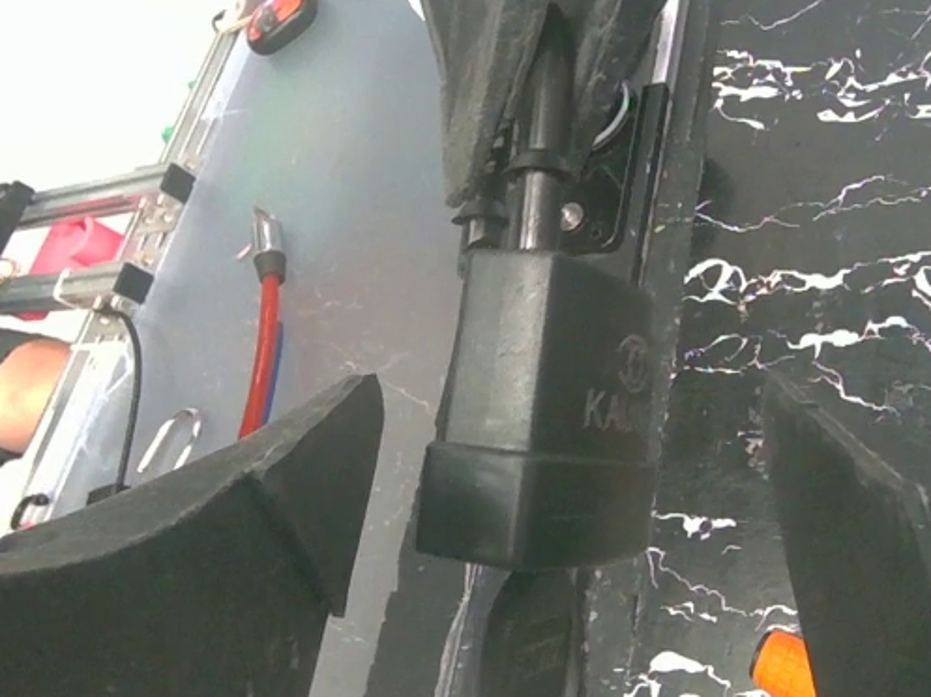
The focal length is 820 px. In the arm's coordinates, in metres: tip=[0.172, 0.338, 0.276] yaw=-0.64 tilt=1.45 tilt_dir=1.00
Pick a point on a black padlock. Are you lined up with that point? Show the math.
Black padlock: at (532, 501)
Spot straight below the gripper: (571, 387)
Error right in the picture ≈ 0.006 m (measured parallel to the ground, though from here the point appears left of the landing spot)
Error up in the picture ≈ -0.028 m
Picture right, in the arm's axes = (cos(yaw), sin(yaw)) = (cos(-0.64), sin(-0.64)) = (0.802, -0.597)
Picture up, in the arm's axes = (-sin(yaw), cos(yaw)) = (0.597, 0.802)
Move = error right * picture right + error up * picture up = 0.006 * (0.802, -0.597) + (-0.028) * (0.597, 0.802) = (-0.012, -0.026) m
Target = tip + move = (0.172, 0.338) + (-0.012, -0.026) = (0.160, 0.312) m
Distance to move = sqrt((-0.012)^2 + (-0.026)^2) = 0.029 m
Lined up (within 0.02 m)? 0.029 >= 0.02, so no
